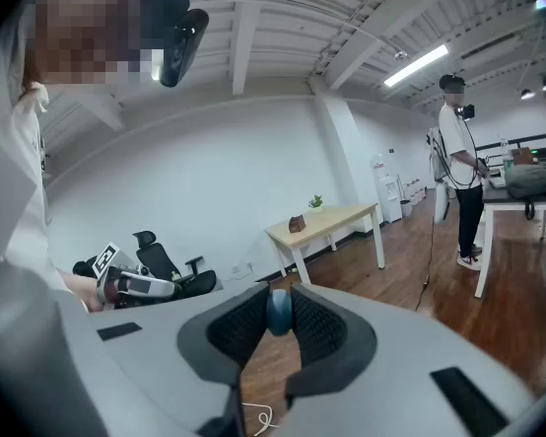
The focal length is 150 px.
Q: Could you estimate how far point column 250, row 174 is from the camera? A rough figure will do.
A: Approximately 190 cm.
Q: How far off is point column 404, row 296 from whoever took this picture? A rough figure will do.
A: About 87 cm from the camera.
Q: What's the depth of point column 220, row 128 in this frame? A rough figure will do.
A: I'd estimate 177 cm.
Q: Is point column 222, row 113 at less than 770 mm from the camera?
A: no
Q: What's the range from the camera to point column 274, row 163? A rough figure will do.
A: Roughly 198 cm from the viewpoint.
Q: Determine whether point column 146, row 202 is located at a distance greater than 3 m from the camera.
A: no
